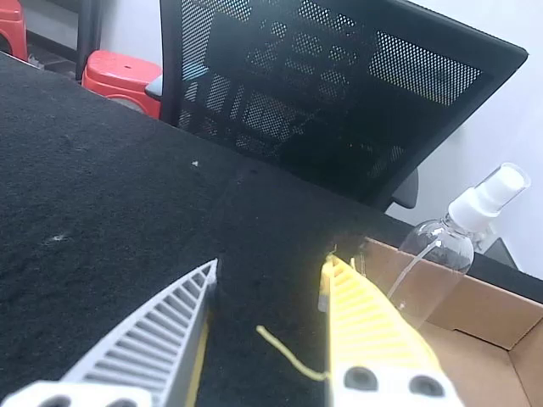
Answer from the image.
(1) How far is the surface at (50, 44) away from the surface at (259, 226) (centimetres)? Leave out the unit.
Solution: 219.1
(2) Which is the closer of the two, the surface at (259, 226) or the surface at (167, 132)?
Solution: surface at (259, 226)
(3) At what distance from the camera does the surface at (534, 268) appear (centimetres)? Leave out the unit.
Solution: 96.4
